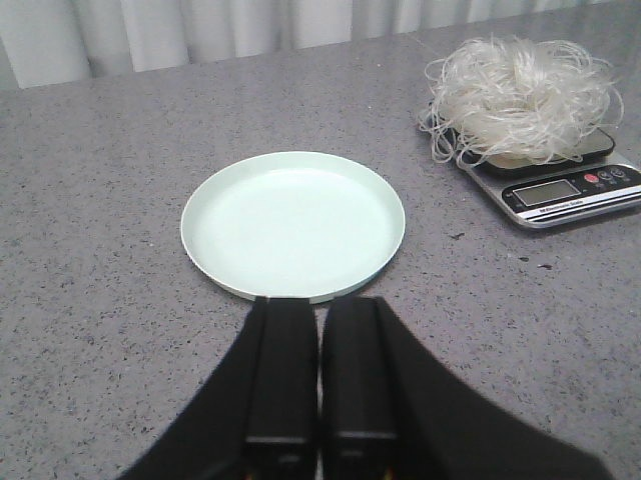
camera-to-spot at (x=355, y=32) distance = 76.0 cm
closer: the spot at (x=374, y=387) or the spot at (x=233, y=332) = the spot at (x=374, y=387)
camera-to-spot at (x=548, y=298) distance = 36.3 cm
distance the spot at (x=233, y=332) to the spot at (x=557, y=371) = 21.4 cm
